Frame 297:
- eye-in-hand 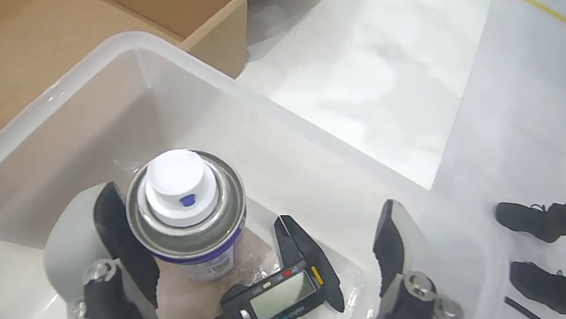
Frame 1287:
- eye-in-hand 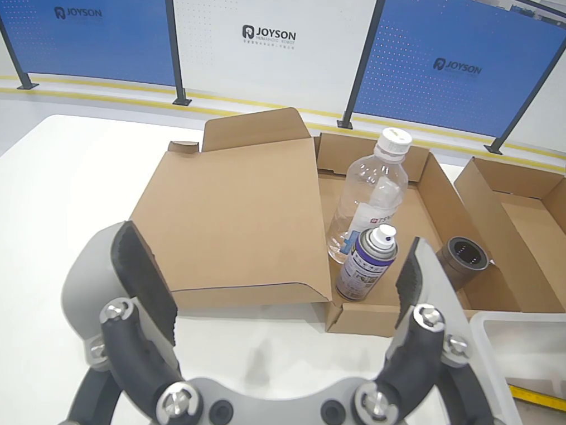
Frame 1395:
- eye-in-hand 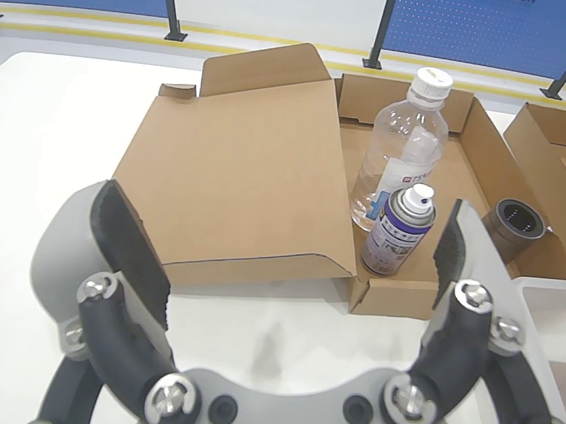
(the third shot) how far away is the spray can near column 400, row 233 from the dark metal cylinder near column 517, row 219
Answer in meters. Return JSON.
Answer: {"result_m": 0.148}
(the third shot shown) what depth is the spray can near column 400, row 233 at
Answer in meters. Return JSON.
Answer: {"result_m": 0.275}
